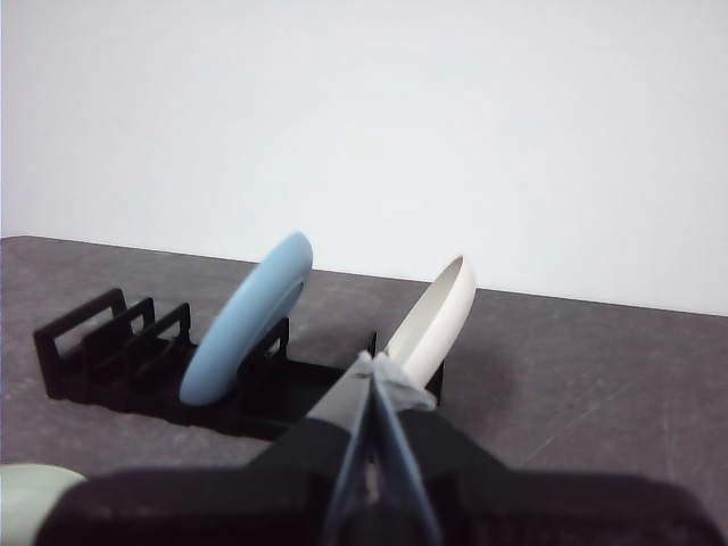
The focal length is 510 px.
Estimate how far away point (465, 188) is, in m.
0.789
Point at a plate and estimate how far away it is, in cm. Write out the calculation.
Position in the image: (266, 296)
Opposite edges: (185, 403), (308, 241)
Size in pixels = √((308 − 185)² + (403 − 241)²) = 203 px
Actual size ≈ 18.5 cm
Depth = focal length × actual size / size in pixels = 510 × 18.5 / 203 = 46.5 cm
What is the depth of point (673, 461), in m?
0.483
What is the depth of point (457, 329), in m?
0.407
